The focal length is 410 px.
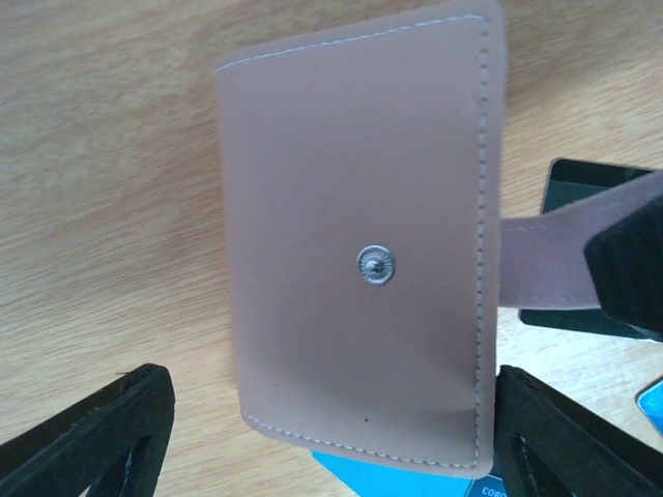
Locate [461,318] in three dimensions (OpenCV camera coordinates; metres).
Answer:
(0.028, 0.015, 0.085)

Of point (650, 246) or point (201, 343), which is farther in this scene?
point (201, 343)

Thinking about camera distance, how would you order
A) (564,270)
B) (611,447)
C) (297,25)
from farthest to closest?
1. (297,25)
2. (564,270)
3. (611,447)

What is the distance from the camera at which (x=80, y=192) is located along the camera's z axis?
127 mm

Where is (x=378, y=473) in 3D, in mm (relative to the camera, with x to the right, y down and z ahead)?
(18, 80, 142)

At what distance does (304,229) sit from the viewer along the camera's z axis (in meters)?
0.097

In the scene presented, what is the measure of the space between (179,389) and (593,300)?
0.124 meters

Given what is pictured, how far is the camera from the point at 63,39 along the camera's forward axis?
0.119 metres

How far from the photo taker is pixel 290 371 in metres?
0.106

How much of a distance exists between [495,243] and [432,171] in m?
0.019

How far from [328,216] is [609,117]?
9.5 centimetres

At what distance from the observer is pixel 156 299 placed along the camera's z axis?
13.2cm

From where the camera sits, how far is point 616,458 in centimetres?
5.7

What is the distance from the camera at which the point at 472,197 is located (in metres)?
0.080

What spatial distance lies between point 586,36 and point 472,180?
0.078 meters

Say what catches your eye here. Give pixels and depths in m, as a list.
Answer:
- taupe card holder (352,207): 0.090 m

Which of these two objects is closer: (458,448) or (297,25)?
(458,448)

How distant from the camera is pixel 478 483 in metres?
0.140
